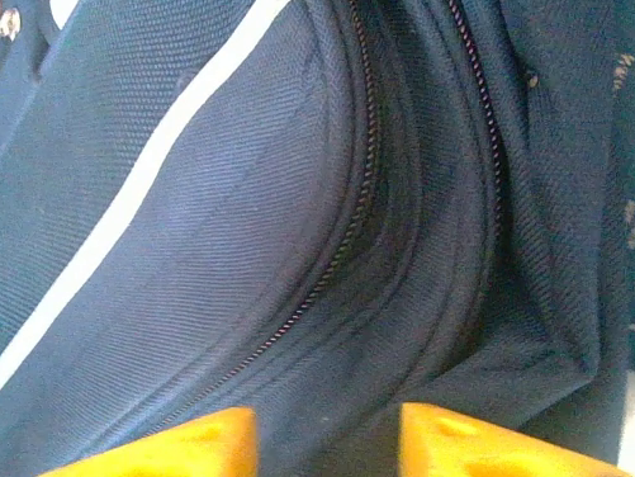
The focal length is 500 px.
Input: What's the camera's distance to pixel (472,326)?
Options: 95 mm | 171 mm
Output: 95 mm
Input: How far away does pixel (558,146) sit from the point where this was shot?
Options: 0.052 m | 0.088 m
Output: 0.088 m
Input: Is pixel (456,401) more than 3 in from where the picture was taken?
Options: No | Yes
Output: Yes
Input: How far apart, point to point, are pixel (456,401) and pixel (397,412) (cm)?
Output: 1.2 cm
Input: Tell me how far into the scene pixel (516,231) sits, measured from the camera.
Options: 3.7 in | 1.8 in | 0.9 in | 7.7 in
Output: 3.7 in
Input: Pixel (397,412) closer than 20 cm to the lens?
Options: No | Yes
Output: Yes
